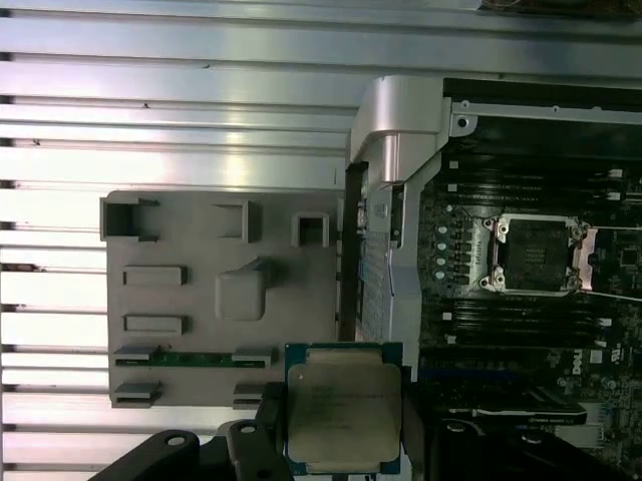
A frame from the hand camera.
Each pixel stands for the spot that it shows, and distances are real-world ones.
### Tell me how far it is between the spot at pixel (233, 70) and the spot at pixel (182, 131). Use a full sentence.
distance from the spot at pixel (233, 70) to the spot at pixel (182, 131) is roughly 3.0 inches

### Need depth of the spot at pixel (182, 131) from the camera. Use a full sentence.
The spot at pixel (182, 131) has a depth from the camera of 14.9 inches.

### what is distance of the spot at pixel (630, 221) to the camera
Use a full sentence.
Along the camera's viewing axis, the spot at pixel (630, 221) is 14.6 inches out.

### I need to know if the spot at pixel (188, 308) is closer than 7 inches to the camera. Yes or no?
No

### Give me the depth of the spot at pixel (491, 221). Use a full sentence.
From where the picture was taken, the spot at pixel (491, 221) is about 14.5 inches away.

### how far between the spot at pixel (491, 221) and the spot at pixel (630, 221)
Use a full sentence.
The direct distance between the spot at pixel (491, 221) and the spot at pixel (630, 221) works out to 5.3 inches.

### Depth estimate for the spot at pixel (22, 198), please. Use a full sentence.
In this image, the depth of the spot at pixel (22, 198) is roughly 14.8 inches.

